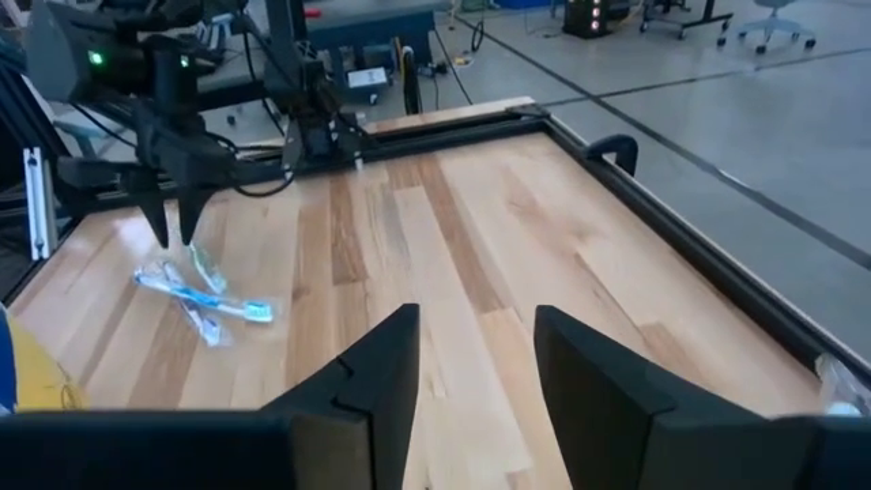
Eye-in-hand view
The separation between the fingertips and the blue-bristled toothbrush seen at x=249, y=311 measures 15.1 inches.
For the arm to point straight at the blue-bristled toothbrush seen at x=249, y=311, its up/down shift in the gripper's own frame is 6.2 inches down.
